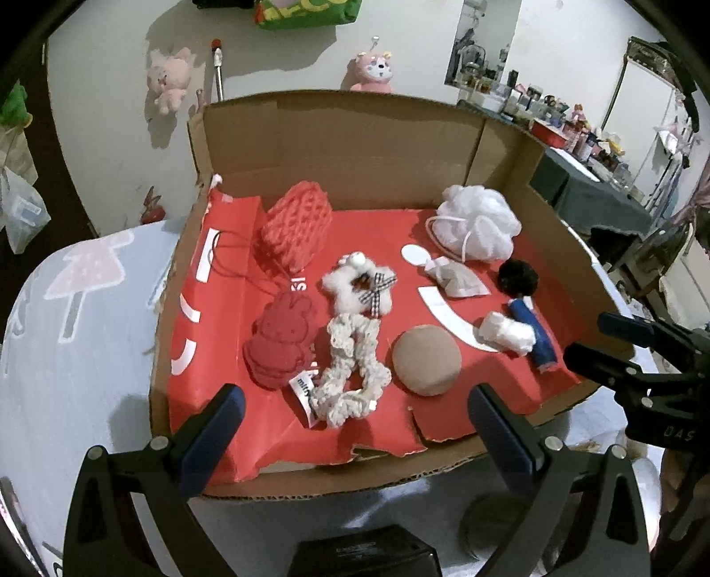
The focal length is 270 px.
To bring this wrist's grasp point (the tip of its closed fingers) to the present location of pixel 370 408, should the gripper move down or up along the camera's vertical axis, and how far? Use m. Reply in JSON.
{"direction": "down", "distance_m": 0.029}

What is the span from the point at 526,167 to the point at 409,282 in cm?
21.7

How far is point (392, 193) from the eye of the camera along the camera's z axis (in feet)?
0.932

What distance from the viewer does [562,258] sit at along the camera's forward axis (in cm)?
22.9

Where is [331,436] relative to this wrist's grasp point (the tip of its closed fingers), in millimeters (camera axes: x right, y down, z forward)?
(-15, 45, 26)

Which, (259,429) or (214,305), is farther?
(214,305)

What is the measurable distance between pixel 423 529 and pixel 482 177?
35.3cm

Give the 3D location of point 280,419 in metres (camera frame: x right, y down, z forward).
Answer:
(-0.048, 0.072, 0.160)

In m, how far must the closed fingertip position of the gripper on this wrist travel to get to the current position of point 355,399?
0.023

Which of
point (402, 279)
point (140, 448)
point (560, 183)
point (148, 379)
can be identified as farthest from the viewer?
point (560, 183)

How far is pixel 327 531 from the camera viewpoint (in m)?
0.124

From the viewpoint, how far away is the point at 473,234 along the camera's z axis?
0.239m

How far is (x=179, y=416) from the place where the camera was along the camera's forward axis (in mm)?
115

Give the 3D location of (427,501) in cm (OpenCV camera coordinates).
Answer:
(4.7, 12.6, 14.0)

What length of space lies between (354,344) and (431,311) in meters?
0.085

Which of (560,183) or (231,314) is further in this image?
(560,183)

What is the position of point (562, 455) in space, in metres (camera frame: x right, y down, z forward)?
(0.060, 0.043, 0.053)

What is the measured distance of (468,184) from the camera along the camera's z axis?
0.284 metres

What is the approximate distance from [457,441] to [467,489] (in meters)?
0.041

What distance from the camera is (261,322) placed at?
174 mm

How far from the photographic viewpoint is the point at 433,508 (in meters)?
0.138

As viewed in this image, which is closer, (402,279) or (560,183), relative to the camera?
(402,279)

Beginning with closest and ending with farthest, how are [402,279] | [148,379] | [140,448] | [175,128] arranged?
1. [140,448]
2. [148,379]
3. [402,279]
4. [175,128]

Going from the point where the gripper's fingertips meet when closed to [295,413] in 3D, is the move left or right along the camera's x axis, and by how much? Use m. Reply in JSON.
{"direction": "left", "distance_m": 0.038}

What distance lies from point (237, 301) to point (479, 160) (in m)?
0.291

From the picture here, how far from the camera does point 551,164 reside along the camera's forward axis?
1.877 feet

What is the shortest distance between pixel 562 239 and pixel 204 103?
111.3 cm
